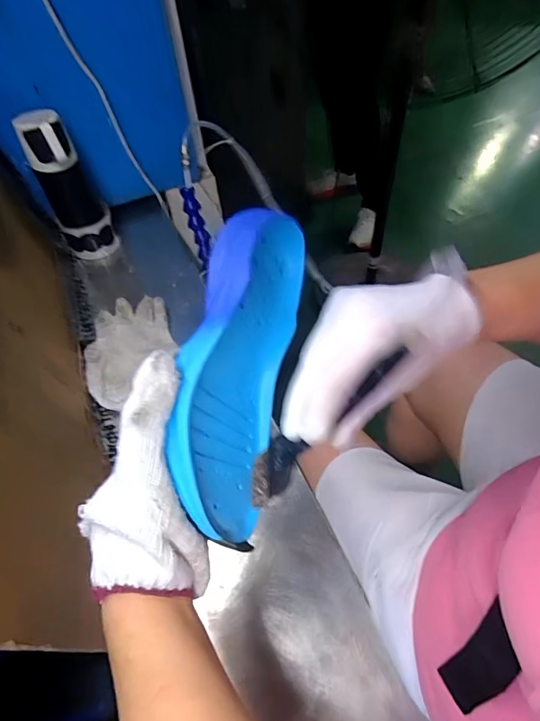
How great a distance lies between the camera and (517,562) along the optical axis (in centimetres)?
22.7

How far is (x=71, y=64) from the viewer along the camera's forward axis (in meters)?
0.639

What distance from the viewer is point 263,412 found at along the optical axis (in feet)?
1.038

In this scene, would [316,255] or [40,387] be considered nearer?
[40,387]

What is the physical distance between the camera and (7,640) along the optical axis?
0.728 ft

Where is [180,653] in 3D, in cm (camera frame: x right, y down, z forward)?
(-4.5, 14.6, 20.0)

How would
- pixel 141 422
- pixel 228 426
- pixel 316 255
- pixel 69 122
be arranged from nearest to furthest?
1. pixel 141 422
2. pixel 228 426
3. pixel 69 122
4. pixel 316 255

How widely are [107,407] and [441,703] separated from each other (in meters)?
0.466

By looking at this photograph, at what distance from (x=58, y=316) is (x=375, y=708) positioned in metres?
0.589

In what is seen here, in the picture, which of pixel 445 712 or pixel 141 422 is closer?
pixel 141 422

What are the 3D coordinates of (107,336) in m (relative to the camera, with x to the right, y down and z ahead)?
(-0.228, -0.033, 0.607)

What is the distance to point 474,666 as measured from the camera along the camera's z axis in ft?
0.876

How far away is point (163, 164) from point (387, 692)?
0.845 metres

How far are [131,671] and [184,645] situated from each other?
0.026 meters

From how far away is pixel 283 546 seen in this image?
43.4 centimetres

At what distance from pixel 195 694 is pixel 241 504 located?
0.109m

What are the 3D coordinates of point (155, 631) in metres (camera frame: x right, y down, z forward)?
(-0.058, 0.137, 0.204)

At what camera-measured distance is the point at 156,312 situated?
63.3 cm

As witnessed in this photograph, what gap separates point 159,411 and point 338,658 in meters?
0.308

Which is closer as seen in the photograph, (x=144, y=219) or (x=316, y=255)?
(x=144, y=219)

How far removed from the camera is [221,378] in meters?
0.282

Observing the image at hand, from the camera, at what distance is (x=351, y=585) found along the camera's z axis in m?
0.406

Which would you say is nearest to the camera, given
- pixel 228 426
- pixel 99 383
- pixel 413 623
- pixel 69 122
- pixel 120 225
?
pixel 228 426
